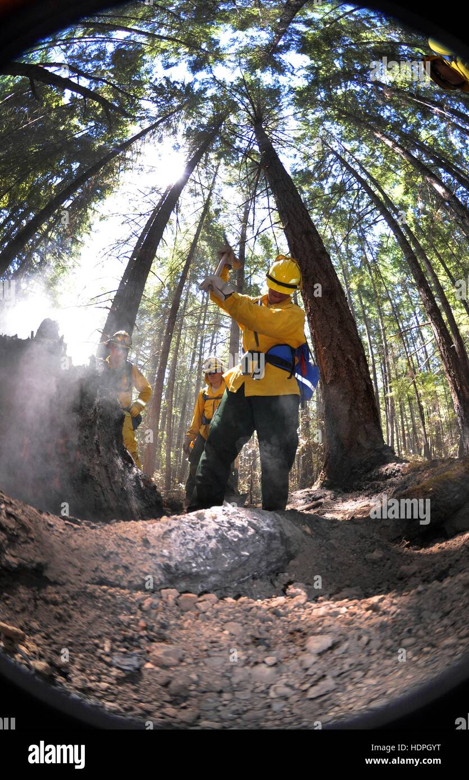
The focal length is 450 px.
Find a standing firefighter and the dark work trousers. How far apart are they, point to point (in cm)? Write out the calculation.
Standing firefighter: pixel (256, 388), depth ≈ 310.9 cm
Dark work trousers: pixel (236, 435), depth ≈ 310.3 cm
Difference across the image ≈ 35.3 cm
Depth difference = 310.9 - 310.3 = 0.6 cm
Total distance = √(difference across the image² + depth difference²) = √(35.3² + 0.6²) = 35.3 cm
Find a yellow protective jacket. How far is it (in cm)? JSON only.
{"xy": [268, 338], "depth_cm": 324.5}
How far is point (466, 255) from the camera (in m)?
2.32
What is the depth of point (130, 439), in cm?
224.7
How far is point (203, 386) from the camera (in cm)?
290.0
